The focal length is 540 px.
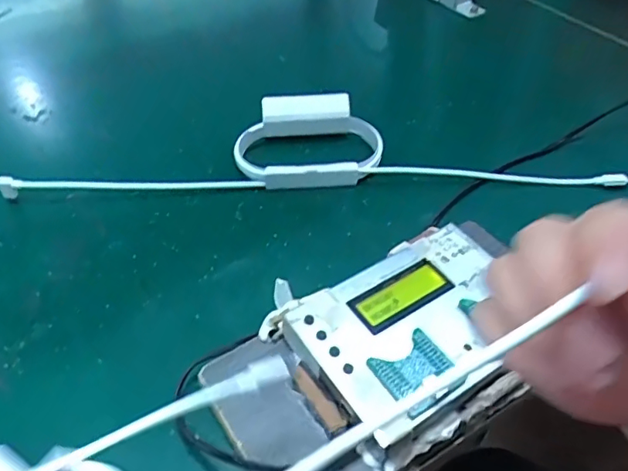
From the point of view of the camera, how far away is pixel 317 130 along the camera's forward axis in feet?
1.677

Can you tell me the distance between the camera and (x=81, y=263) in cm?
41.2

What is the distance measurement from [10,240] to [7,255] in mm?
16

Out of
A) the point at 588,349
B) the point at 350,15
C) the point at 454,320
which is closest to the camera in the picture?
the point at 588,349

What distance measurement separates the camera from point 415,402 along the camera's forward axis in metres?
0.289

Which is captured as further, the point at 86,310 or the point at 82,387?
the point at 86,310

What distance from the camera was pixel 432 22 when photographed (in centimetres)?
71.3

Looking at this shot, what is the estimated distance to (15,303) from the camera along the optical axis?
0.385 m

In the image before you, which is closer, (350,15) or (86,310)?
(86,310)

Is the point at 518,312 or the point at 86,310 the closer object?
the point at 518,312

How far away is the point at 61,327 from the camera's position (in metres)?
0.372

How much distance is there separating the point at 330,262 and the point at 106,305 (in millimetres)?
168

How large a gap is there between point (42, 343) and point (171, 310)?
0.289 feet

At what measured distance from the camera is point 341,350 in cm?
31.1

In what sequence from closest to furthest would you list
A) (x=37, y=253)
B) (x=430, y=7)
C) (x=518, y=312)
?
(x=518, y=312)
(x=37, y=253)
(x=430, y=7)

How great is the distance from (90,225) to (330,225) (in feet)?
0.648

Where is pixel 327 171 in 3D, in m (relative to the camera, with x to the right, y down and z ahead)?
(0.011, -0.055, 0.463)

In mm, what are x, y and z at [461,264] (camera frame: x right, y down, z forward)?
(97, 19, 356)

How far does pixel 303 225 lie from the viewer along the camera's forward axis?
44.3 centimetres

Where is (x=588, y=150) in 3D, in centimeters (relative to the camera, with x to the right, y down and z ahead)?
(28.6, -8.9, 57.2)

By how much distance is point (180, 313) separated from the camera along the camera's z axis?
38.2 centimetres

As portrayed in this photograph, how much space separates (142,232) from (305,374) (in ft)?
0.643

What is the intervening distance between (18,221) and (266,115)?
0.233 m
